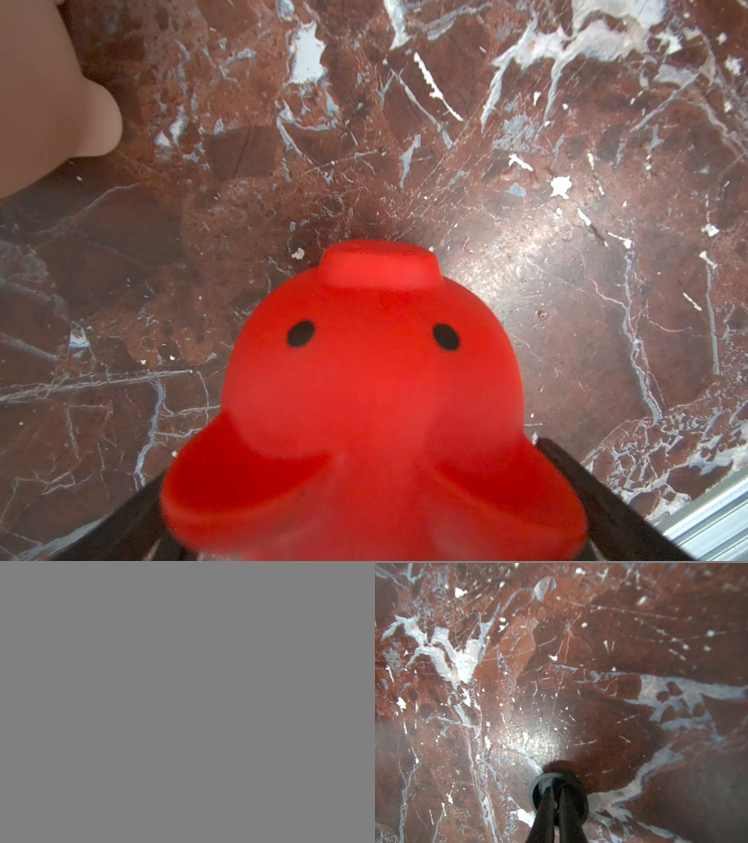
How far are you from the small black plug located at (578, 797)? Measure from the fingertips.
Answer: roughly 0.014 m
